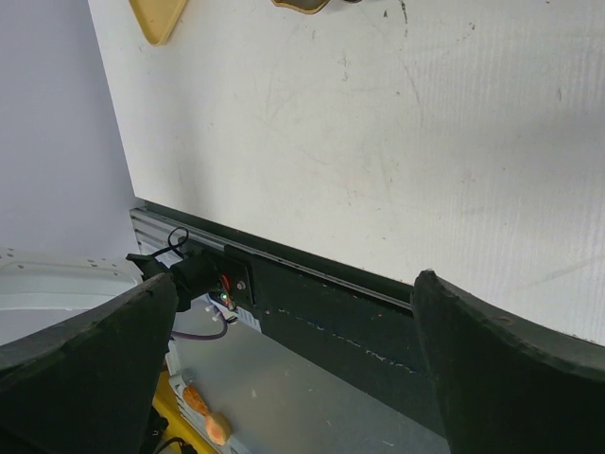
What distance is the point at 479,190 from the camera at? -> About 32 centimetres
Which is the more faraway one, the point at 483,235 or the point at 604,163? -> The point at 483,235
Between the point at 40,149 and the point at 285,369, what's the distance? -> About 58 centimetres
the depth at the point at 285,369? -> About 61 centimetres
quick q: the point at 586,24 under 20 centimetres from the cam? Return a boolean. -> False
